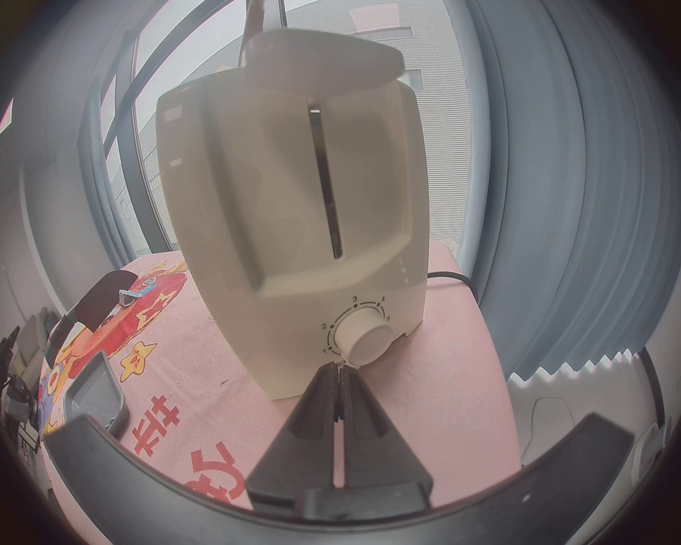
Which is nearer in depth, pixel [386, 336] or pixel [307, 194]?
pixel [307, 194]
Which is nearer to the camera, would you say: pixel [472, 143] or the dial at [362, 336]?
dial at [362, 336]
Of pixel [179, 332] and pixel [386, 131], which has the smaller depth?
pixel [386, 131]
hey which is further back, pixel [459, 320] or pixel [308, 332]
pixel [459, 320]
need distance pixel [459, 320] to the dial at [362, 336]
(Unit: mm) Leave out the unit.
107
